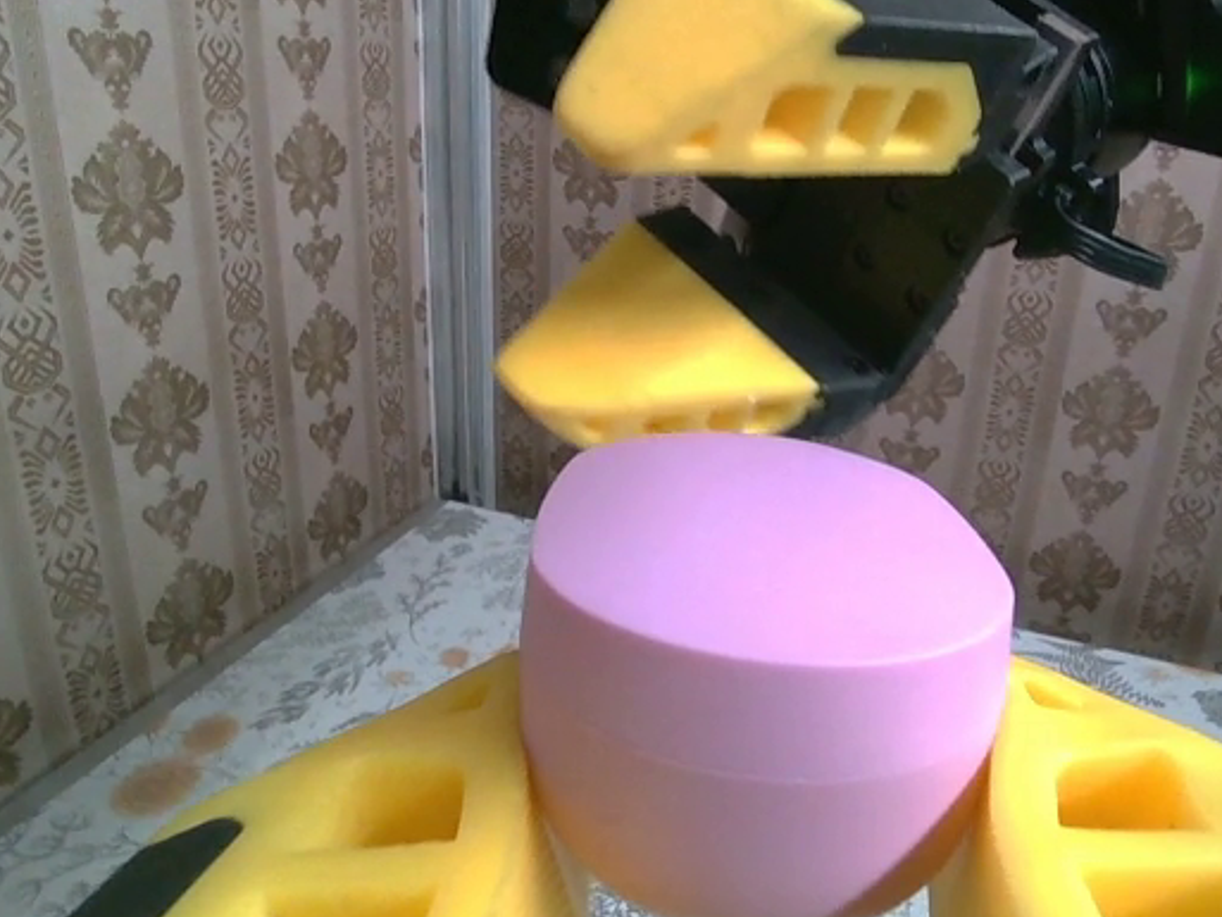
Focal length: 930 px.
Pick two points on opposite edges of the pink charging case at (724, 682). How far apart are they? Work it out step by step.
Physical size ≈ 3.8 cm
Edges: (520, 657), (998, 716)
Size in the image = √((998 - 520)² + (716 - 657)²) = 482 px
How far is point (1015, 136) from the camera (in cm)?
16.9
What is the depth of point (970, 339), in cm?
69.7
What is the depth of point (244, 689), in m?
0.564
